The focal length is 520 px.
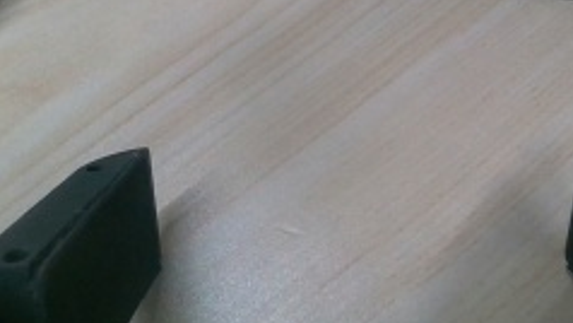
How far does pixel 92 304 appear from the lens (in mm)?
71

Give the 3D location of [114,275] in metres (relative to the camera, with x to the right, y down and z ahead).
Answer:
(-0.025, 0.016, 0.077)

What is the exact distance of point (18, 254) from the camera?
0.06 m

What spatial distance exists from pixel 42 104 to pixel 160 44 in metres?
0.03

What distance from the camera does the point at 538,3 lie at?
13.0cm

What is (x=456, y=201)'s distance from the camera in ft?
0.35

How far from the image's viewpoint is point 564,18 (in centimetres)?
12.7

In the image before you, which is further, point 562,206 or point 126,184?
point 562,206

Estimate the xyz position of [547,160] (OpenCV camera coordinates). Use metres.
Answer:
(0.056, 0.000, 0.110)

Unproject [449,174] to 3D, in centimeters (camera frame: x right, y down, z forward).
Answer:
(3.4, 0.3, 10.9)

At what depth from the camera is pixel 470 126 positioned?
114 millimetres

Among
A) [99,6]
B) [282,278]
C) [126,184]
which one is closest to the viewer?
[126,184]

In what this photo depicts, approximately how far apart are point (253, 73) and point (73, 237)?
0.217ft

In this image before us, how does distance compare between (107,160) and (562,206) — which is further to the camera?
(562,206)

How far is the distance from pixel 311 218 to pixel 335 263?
1.1 centimetres

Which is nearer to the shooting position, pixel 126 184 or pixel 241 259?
pixel 126 184

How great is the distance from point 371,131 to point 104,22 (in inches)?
2.84

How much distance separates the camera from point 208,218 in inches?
4.22

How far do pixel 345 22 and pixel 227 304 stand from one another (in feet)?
0.24

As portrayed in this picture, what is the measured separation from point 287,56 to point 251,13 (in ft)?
0.05

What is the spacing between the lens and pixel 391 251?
0.335 ft

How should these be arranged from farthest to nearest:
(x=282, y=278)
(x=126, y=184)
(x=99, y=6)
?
1. (x=99, y=6)
2. (x=282, y=278)
3. (x=126, y=184)

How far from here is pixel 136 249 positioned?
0.08 meters
